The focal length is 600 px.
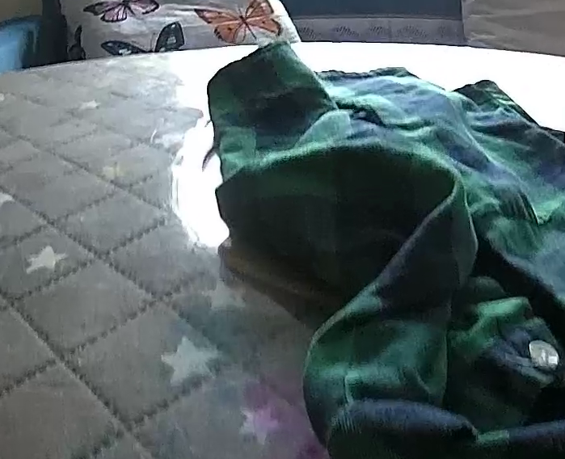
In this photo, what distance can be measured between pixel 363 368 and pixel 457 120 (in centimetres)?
24.8

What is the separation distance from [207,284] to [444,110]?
0.21 m

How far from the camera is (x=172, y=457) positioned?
20.5 cm

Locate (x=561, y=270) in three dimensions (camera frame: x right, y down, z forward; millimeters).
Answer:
(128, 14, 255)

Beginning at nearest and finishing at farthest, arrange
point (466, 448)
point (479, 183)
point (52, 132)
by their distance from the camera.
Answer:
point (466, 448) < point (479, 183) < point (52, 132)

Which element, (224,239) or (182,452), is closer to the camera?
(182,452)

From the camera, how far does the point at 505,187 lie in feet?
1.03

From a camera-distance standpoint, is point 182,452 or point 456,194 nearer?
point 182,452

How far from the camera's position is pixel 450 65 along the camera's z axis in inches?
27.58

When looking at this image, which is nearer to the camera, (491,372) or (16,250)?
(491,372)

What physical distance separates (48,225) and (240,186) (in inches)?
5.09

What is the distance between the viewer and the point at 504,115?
1.436ft

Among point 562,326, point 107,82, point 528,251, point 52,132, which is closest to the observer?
point 562,326

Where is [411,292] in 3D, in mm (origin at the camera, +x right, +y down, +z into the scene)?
(50, 24, 232)

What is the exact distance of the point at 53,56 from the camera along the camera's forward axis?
1.84 meters

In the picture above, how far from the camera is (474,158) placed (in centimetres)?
34.7

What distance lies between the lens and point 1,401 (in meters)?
0.23

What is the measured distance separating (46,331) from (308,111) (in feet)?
0.79

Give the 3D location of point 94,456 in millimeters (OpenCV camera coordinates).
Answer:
(-69, 83, 204)

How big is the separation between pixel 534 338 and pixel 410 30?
75.40 inches

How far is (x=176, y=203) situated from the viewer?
1.219 ft

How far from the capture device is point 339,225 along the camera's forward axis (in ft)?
0.94

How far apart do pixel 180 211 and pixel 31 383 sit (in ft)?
0.51
